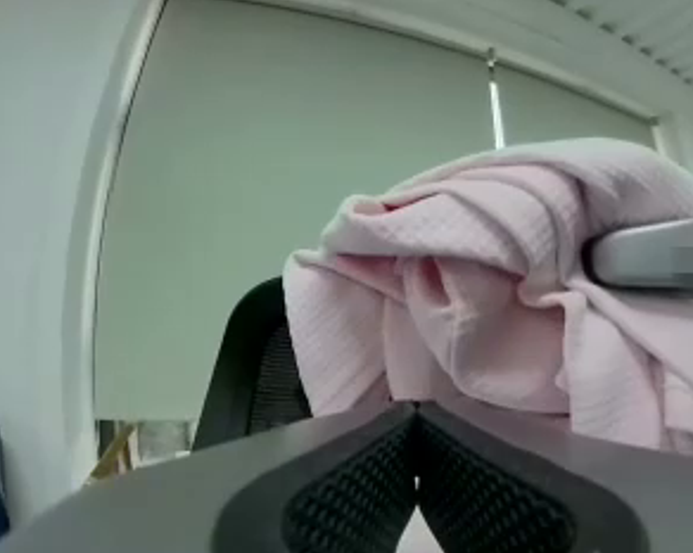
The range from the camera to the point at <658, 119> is 2.067 m.
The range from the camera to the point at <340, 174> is 1.495 m.
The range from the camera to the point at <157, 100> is 1.326 m.
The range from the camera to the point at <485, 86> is 1.720 m.
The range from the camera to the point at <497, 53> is 1.703 m.
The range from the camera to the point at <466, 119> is 1.668 m.
